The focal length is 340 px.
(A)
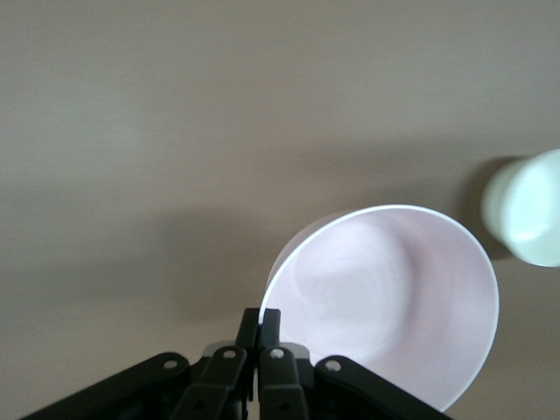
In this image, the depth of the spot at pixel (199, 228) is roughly 34.4 cm.
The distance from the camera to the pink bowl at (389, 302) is 20.6 cm.
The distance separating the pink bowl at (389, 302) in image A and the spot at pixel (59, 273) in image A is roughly 31.6 cm.
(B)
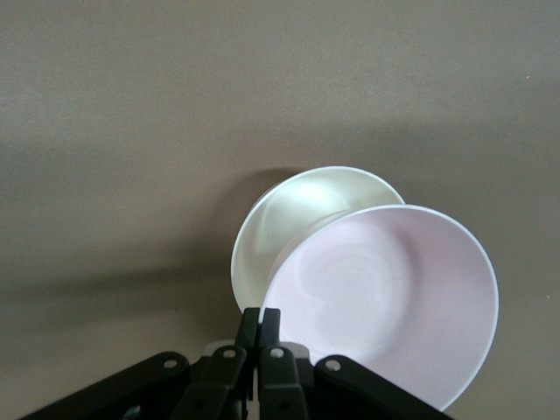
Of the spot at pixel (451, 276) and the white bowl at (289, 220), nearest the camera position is the spot at pixel (451, 276).
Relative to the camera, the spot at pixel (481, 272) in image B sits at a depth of 16.8 cm.
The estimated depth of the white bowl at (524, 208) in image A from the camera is 35.7 cm.
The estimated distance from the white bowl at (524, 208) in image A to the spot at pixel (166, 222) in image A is 37.3 cm.
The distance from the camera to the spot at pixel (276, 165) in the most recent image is 22.7 cm.
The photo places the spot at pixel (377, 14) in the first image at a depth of 32.1 cm.
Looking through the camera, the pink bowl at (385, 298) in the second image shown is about 19.8 cm away.
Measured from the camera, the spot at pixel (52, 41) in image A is 29.5 cm away.
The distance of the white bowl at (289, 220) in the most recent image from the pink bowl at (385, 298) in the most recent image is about 7.8 cm.
